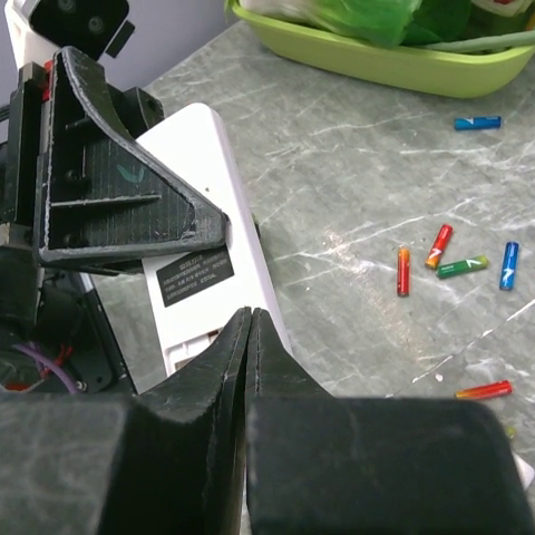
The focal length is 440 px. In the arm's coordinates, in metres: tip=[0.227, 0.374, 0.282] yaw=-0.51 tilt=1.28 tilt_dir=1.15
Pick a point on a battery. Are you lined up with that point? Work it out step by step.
Battery: at (513, 247)
Where the gripper would land if lowered vertically: (354, 398)
Gap right in the image ≈ 0.148 m
Gap up in the image ≈ 0.122 m
Image right, in the arm's axes = (cos(yaw), sin(yaw)) = (cos(-0.51), sin(-0.51)) = (0.873, -0.488)
Image up, in the arm's axes = (-sin(yaw), cos(yaw)) = (0.488, 0.873)
Move = gap right · image right + gap up · image up = 0.148 · (0.873, -0.488) + 0.122 · (0.488, 0.873) = (0.189, 0.034) m
New position = tip + move = (0.227, 0.374) + (0.189, 0.034) = (0.416, 0.408) m
Length of the move = √(0.189² + 0.034²) = 0.192 m
Lined up (within 0.02 m)? 0.192 ≥ 0.02, so no
